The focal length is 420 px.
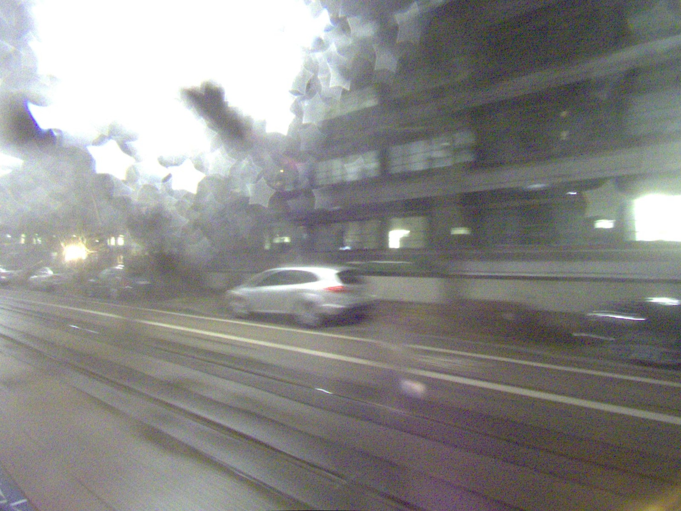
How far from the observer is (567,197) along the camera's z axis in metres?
18.2

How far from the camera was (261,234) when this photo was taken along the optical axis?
32.8 m

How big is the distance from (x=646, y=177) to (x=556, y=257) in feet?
14.9

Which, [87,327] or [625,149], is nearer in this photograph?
[87,327]

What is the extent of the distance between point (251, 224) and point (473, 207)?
60.7 feet

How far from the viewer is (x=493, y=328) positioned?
817cm

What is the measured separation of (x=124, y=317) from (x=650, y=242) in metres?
18.5

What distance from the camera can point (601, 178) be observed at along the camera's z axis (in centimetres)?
1859

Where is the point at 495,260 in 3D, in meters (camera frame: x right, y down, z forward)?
(7.63, 0.24, 21.33)

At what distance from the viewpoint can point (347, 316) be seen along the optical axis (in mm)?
10031

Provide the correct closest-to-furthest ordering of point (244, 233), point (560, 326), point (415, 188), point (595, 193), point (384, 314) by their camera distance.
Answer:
point (560, 326) < point (384, 314) < point (595, 193) < point (415, 188) < point (244, 233)

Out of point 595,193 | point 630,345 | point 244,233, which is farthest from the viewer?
point 244,233

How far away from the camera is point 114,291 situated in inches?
695

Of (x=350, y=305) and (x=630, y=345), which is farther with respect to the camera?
(x=350, y=305)

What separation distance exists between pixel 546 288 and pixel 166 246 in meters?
38.1

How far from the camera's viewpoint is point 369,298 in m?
10.5

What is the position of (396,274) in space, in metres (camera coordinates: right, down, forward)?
(1.87, 0.64, 14.58)

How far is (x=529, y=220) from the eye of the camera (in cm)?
2680

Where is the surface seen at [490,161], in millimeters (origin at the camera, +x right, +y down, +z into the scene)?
(7013, -4276, 20250)

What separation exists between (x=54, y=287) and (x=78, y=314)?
14457 millimetres

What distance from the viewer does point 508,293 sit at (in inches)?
484

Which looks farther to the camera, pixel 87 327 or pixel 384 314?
pixel 384 314

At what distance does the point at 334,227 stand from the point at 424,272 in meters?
14.4
